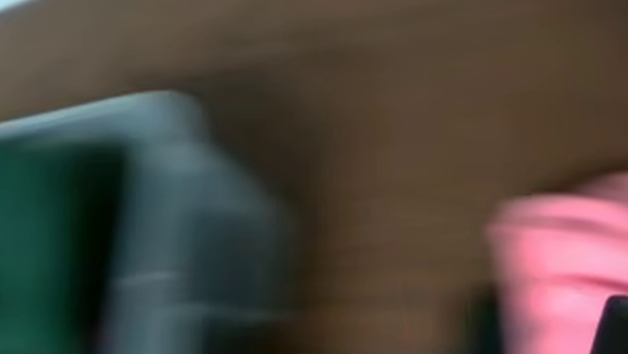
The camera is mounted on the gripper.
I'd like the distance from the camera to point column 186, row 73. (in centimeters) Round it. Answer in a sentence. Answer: From where the picture was taken, point column 186, row 73 is about 50 centimeters away.
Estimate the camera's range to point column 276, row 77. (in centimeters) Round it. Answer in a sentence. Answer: The depth of point column 276, row 77 is 45 centimeters.
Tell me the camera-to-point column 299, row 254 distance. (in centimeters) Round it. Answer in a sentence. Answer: The range from the camera to point column 299, row 254 is 40 centimeters.
